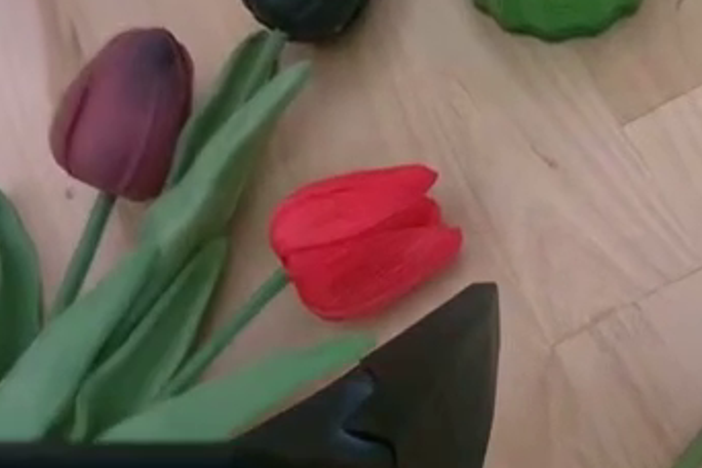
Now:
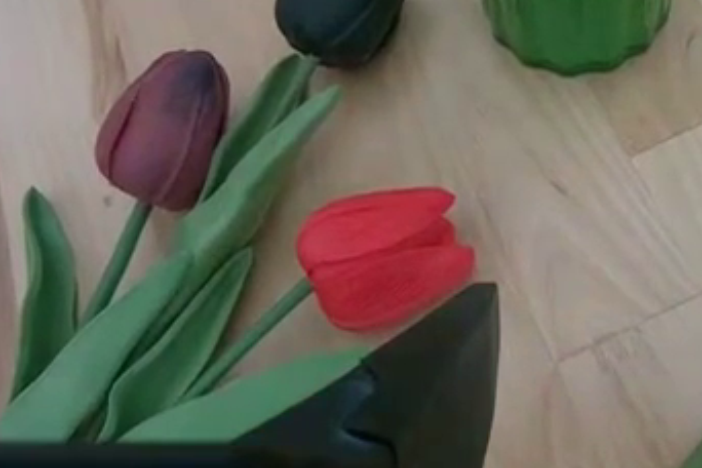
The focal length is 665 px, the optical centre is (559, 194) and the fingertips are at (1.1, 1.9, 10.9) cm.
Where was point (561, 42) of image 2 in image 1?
[544, 5]
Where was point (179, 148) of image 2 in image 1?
[139, 134]
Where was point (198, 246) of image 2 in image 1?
[165, 236]
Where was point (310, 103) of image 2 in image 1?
[278, 81]
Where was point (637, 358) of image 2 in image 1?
[637, 335]
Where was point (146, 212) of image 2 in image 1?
[110, 203]
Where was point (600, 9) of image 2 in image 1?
out of view
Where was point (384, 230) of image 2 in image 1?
[364, 212]
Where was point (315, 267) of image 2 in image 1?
[290, 254]
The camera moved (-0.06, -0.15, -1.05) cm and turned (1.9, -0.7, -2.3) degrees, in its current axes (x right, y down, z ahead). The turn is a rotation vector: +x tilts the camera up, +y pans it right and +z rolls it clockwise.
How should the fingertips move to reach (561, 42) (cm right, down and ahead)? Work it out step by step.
Match in image 1: (544, 5)
Lens distortion: small
With the camera's turn undone = (544, 5) rotated by (-1.9, 0.7, 2.3) degrees = (559, 28)
Parallax in y = 28 - 42 = -14 px
Pixels from centre = 28 - 194 = -166 px
Depth = (focal length · move down - pixels from centre · move ahead) / parallax = (665 · (-0.15) - (-166) · (-1.05)) / (-14) = (-99.75 - 174.3) / (-14) = -274.05 / (-14) = 19.6 cm
Right of the camera = (x - centre x) · depth / focal length = (561 - 559) · 19.6 / 665 = 0.1 cm
Down from the camera = (y - centre y) · depth / focal length = (42 - 194) · 19.6 / 665 = -4.5 cm
From the fingertips = (right, down, depth) - fingertips = (0.1, -4.5, 19.6) - (1.1, 1.9, 10.9) = (-1.0, -6.4, 8.7) cm
Between the fingers? no
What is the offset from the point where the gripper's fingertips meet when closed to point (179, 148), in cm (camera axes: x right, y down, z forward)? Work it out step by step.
Match in image 1: (139, 134)
Lens distortion: small
With the camera's turn undone = (139, 134) rotated by (-1.9, 0.7, 2.3) degrees = (154, 140)
Parallax in x = 154 - 179 = -25 px
Pixels from centre = 154 - 559 = -405 px
Depth = (focal length · move right - pixels from centre · move ahead) / parallax = (665 · (-0.06) - (-405) · (-1.05)) / (-25) = (-39.9 - 425.25) / (-25) = -465.15 / (-25) = 18.6 cm
Right of the camera = (x - centre x) · depth / focal length = (179 - 559) · 18.6 / 665 = -10.6 cm
Down from the camera = (y - centre y) · depth / focal length = (148 - 194) · 18.6 / 665 = -1.3 cm
From the fingertips = (right, down, depth) - fingertips = (-10.6, -1.3, 18.6) - (1.1, 1.9, 10.9) = (-11.7, -3.2, 7.7) cm
Between the fingers? no
